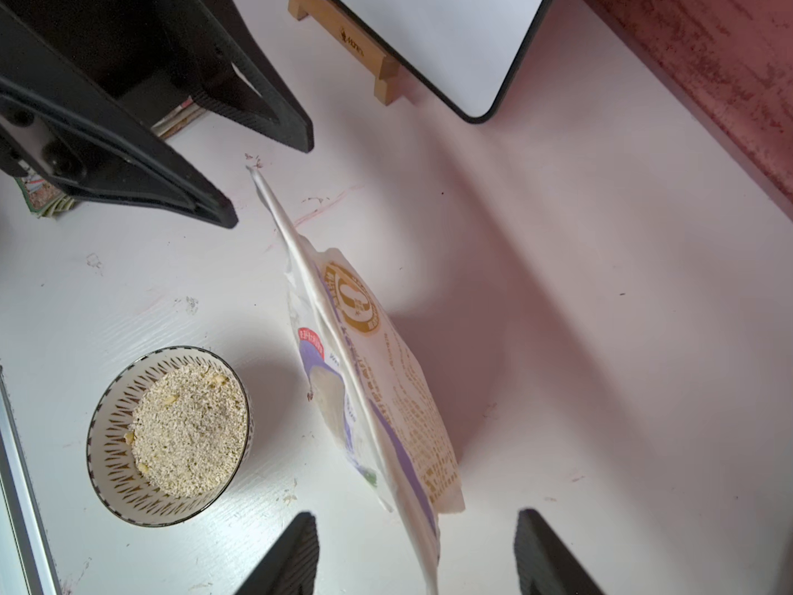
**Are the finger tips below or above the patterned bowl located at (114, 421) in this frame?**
In the frame, the finger tips are below the patterned bowl located at (114, 421).

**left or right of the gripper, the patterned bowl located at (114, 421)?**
Left, as far as I can tell.

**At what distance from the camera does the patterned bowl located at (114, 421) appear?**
Roughly 27.5 centimeters.

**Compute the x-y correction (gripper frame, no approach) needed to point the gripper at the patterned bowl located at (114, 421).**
The gripper should go 22.1 centimeters to the left and 9.7 centimeters down.

